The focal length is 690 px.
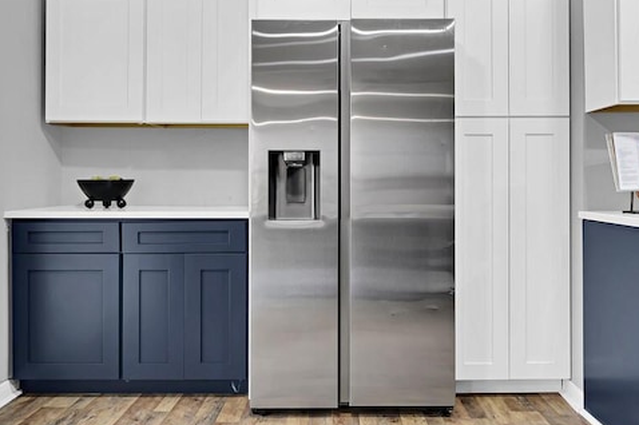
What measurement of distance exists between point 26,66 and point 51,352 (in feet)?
4.88

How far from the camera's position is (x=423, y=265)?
125 inches

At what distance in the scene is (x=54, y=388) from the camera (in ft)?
11.8

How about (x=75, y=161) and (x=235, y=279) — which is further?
(x=75, y=161)

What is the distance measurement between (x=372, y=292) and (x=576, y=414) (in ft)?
3.70

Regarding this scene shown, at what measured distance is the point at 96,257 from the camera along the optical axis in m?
3.53

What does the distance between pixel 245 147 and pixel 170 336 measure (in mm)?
1225

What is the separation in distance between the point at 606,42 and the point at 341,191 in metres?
1.34

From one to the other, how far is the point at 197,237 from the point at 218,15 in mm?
1242

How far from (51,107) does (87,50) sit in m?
0.37

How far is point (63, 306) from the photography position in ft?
11.6

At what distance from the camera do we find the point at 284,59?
3163 millimetres

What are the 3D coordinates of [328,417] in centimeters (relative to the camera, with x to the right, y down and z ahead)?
(4, 95, 323)

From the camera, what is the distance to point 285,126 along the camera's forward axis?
3171 mm

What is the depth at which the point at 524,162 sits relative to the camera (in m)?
3.42

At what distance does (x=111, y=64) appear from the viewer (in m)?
3.80

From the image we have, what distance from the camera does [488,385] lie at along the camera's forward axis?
11.6 ft

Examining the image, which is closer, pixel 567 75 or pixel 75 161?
pixel 567 75

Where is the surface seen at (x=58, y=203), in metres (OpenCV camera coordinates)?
(-1.54, -0.05, 4.15)

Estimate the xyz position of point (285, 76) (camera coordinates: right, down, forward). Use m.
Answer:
(-0.16, -0.63, 3.16)

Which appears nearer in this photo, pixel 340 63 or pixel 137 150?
pixel 340 63
